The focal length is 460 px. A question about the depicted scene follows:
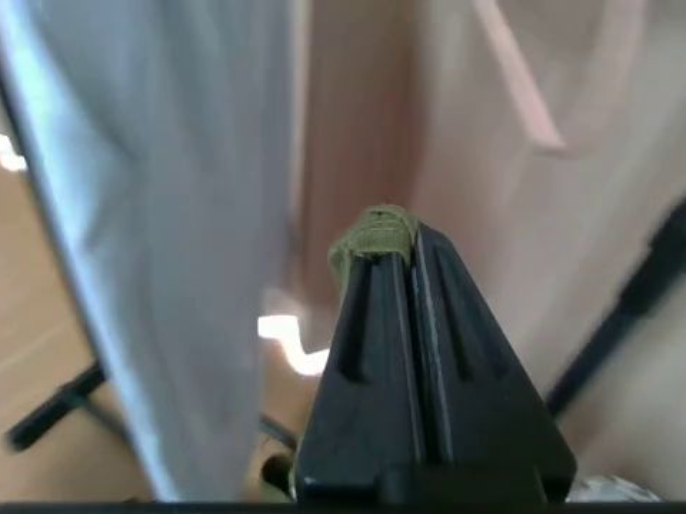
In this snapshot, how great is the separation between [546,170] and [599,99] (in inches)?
3.68

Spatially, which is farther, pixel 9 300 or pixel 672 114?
pixel 9 300

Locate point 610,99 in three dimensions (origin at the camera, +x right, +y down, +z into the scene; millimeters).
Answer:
(261, -154, 430)

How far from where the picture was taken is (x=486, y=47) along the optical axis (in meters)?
0.458

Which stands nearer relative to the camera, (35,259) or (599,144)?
(599,144)

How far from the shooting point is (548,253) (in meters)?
0.563

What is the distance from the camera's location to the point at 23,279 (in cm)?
105.0

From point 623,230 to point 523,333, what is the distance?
0.711ft

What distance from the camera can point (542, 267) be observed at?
57.9 cm

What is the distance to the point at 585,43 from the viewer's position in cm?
41.5

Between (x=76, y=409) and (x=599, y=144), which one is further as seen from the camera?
(x=76, y=409)

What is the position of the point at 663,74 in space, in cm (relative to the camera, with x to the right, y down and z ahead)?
(29.0, -16.5, 39.6)

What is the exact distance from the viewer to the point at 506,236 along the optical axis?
1.904 feet

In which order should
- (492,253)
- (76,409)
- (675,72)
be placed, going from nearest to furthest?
(675,72), (492,253), (76,409)

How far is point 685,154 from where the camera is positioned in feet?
1.384

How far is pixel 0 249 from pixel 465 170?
1.087 m

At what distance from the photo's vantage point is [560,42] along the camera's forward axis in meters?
0.423

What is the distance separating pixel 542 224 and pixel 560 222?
0.023m

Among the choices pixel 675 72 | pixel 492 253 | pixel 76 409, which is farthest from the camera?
pixel 76 409

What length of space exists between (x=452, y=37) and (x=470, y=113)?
82 mm

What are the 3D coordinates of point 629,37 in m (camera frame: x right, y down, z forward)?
(0.257, -0.197, 0.395)

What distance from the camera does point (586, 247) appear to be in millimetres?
529

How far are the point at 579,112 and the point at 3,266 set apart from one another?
1183 mm
